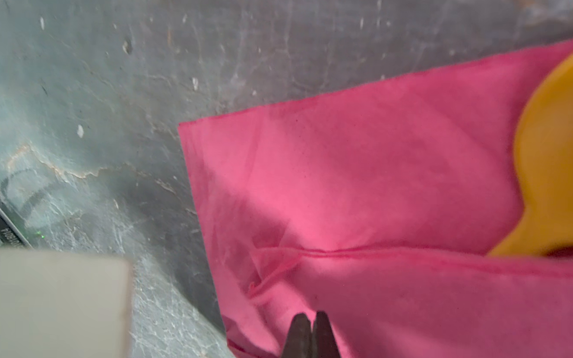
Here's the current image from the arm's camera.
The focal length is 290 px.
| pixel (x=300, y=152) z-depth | 3.7 inches |
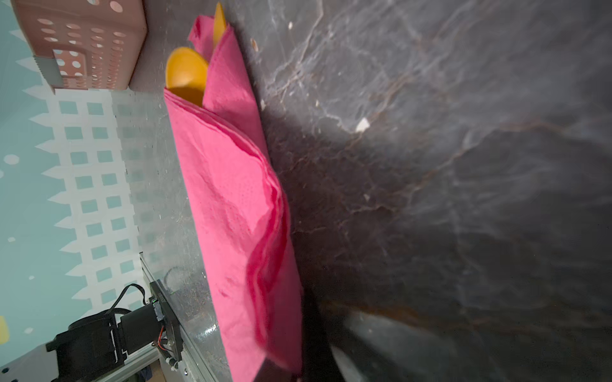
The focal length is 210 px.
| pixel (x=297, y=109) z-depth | 3.3 inches |
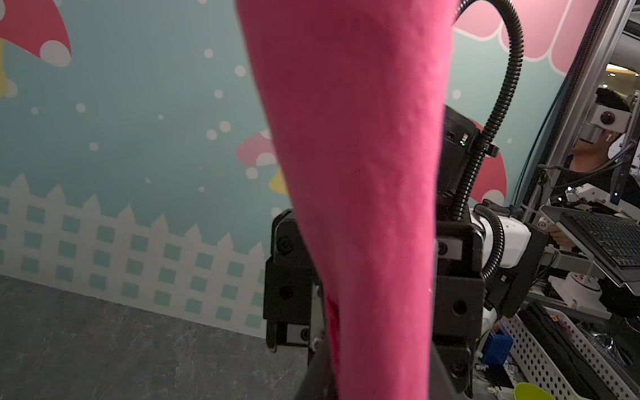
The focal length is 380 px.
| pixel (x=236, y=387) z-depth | 26.7 inches |
